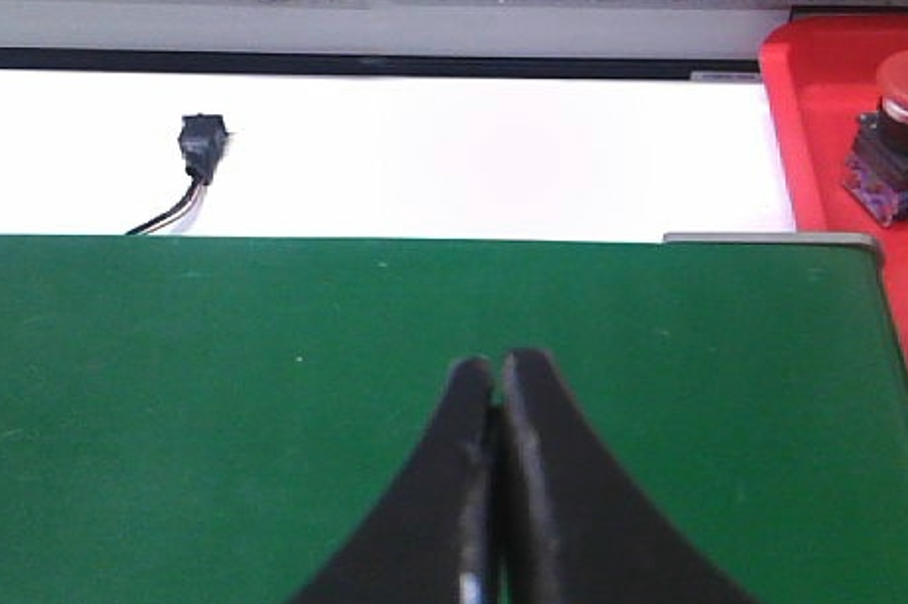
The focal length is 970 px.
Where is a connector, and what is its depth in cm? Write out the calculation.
Pixel: (202, 139)
Edge pixels: (192, 177), (208, 116)
Size in the image = sqrt((208 - 192)^2 + (177 - 116)^2) = 63 px
Real size ≈ 3.3 cm
Distance = focal length * real size / size in the image = 970 * 3.3 / 63 = 50.8 cm
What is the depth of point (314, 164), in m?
0.494
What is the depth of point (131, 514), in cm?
29.6
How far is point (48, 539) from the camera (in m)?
0.291
